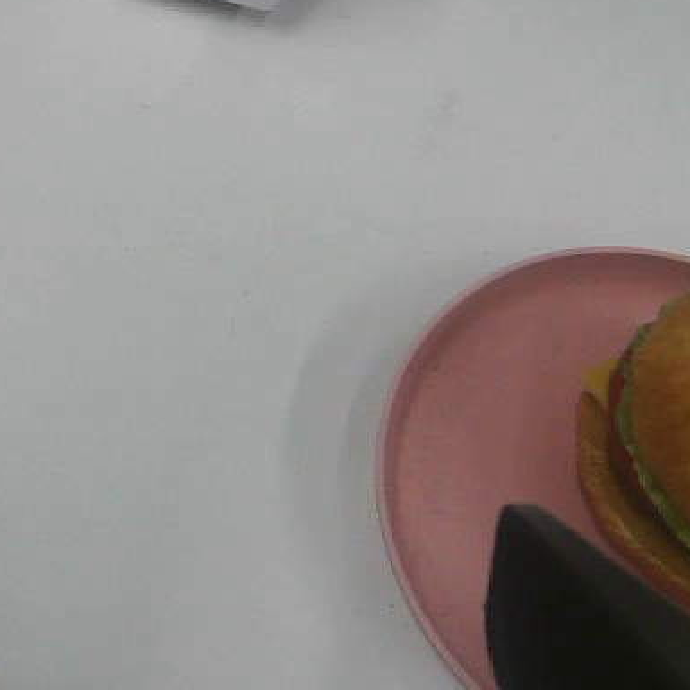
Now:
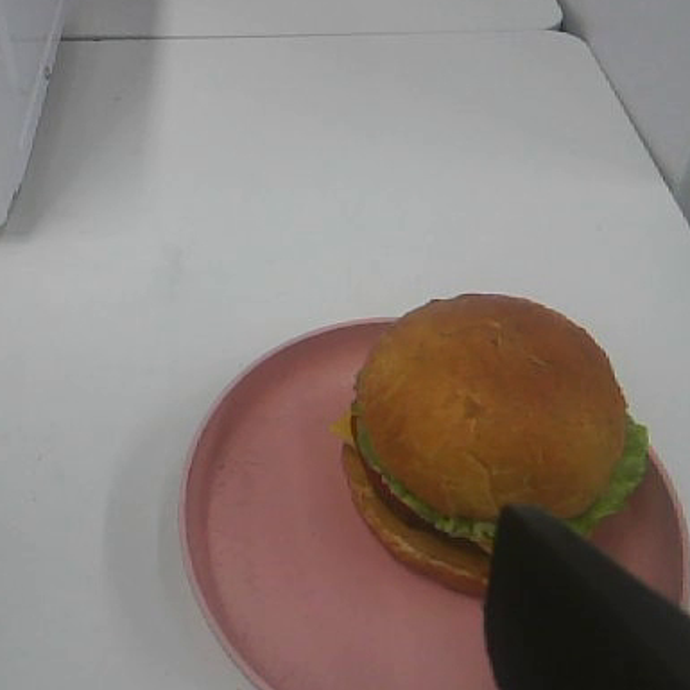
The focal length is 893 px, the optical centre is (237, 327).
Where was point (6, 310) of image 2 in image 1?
[249, 112]
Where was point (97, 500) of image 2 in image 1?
[296, 358]
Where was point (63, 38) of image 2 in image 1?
out of view
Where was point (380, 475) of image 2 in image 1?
[632, 457]
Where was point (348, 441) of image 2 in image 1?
[595, 394]
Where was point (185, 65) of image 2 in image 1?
out of view
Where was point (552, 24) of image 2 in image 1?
out of view
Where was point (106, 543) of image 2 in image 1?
[294, 407]
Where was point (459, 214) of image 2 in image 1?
out of view
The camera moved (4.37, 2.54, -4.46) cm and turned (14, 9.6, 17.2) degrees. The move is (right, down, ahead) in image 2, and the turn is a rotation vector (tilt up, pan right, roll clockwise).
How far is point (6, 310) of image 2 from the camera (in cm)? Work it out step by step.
Same point in image 1: (249, 112)
Lens distortion: small
With the camera's turn undone = (249, 112) rotated by (-14, -9.6, -17.2) degrees = (70, 358)
Shift in x = 70 - 6 = 64 px
Pixels from centre = 70 - 237 = -167 px
Depth = (focal length · move right - pixels from centre · move ahead) / shift = (893 · 4.37 - (-167) · (-4.46)) / 64 = (3902.41 - 744.82) / 64 = 3157.59 / 64 = 49.3 cm
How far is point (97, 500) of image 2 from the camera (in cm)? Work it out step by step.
Same point in image 1: (296, 358)
Lens distortion: small
With the camera's turn undone = (296, 358) rotated by (-14, -9.6, -17.2) degrees = (187, 583)
Shift in x = 187 - 97 = 90 px
Pixels from centre = 187 - 237 = -50 px
Depth = (focal length · move right - pixels from centre · move ahead) / shift = (893 · 4.37 - (-50) · (-4.46)) / 90 = (3902.41 - 223) / 90 = 3679.41 / 90 = 40.9 cm
